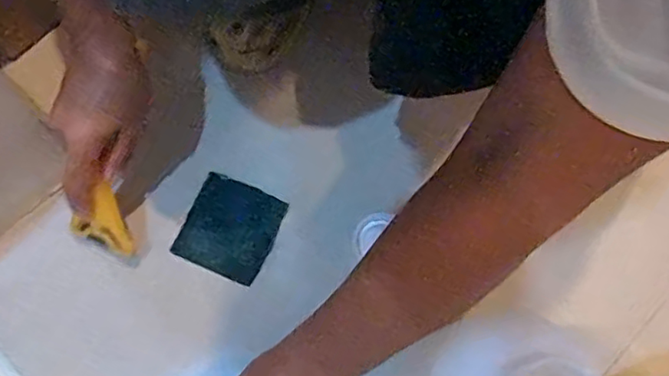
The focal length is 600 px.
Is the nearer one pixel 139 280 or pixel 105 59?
pixel 105 59

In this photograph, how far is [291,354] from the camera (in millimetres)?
400

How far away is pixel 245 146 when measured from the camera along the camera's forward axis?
52.5 centimetres

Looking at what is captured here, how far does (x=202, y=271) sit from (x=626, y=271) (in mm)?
360

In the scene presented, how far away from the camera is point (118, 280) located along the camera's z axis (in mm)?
495

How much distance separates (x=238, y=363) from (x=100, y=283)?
13.3 cm

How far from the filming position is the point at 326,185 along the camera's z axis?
1.711 ft

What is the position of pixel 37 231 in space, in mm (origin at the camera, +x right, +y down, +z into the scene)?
(-249, 36, 503)

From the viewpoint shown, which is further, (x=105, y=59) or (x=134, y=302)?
(x=134, y=302)

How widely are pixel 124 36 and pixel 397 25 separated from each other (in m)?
0.182

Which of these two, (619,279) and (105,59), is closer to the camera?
(105,59)

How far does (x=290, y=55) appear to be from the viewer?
20.71 inches

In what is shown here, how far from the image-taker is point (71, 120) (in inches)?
16.04

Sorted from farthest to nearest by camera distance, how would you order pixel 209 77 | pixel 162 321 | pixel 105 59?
pixel 209 77
pixel 162 321
pixel 105 59

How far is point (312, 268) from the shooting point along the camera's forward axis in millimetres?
500

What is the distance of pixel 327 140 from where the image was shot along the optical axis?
1.741 feet

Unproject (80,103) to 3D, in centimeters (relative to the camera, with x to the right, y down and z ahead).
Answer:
(-17.3, -5.7, 40.8)

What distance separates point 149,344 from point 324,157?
0.692 feet

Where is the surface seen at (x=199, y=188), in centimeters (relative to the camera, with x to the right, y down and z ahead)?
(-11.7, 0.0, 51.6)

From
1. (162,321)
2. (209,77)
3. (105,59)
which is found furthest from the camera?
(209,77)

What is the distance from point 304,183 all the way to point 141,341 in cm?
18.5

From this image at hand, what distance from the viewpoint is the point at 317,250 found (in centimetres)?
50.4

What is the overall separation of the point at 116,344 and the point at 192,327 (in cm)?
6.1
